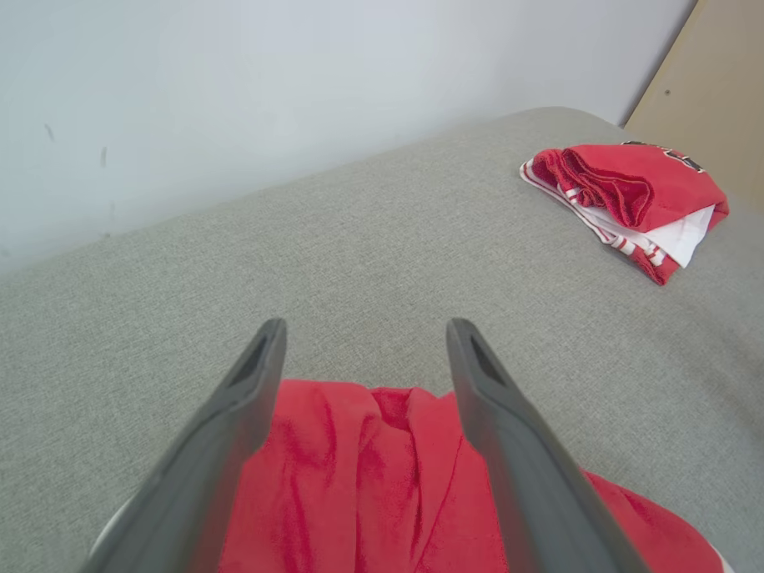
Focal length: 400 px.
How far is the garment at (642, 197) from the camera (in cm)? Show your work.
Actual size: about 14.5 cm
Edge pixels: (578, 146), (699, 242)
Size in pixels = sqrt((699 - 578)^2 + (242 - 146)^2) = 154 px
Depth = focal length * actual size / size in pixels = 400 * 14.5 / 154 = 37.7 cm
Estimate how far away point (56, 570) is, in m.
0.18
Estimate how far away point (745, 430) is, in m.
0.27
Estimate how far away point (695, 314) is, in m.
0.33
